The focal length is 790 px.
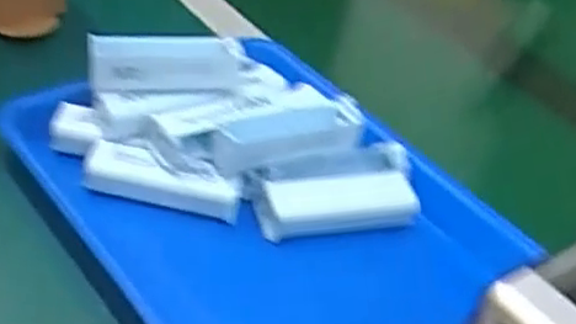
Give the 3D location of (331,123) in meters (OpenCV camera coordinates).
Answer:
(0.027, -0.025, 0.533)

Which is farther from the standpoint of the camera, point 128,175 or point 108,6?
point 108,6

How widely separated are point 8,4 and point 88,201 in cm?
23.7

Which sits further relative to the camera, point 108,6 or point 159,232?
point 108,6

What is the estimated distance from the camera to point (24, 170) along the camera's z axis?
1.667 ft

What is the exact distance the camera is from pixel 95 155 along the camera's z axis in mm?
531

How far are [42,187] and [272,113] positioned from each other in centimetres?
16.1

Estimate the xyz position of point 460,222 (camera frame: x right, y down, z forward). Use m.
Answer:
(0.117, 0.042, 0.571)

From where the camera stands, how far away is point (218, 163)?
524 mm

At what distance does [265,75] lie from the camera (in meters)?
0.625

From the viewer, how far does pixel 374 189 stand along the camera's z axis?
55.8cm

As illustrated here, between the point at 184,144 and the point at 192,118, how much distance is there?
1.8 cm

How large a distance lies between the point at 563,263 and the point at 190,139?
253mm

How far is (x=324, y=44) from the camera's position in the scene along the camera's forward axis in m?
1.358

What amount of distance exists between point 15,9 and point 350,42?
74.1 centimetres

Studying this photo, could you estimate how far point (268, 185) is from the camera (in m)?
0.523

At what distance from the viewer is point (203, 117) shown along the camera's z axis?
20.63 inches

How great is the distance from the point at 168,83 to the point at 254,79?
10.2cm

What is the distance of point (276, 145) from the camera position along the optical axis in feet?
1.714

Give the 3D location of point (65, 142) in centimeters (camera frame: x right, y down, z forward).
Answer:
(-15.5, -1.4, 53.8)
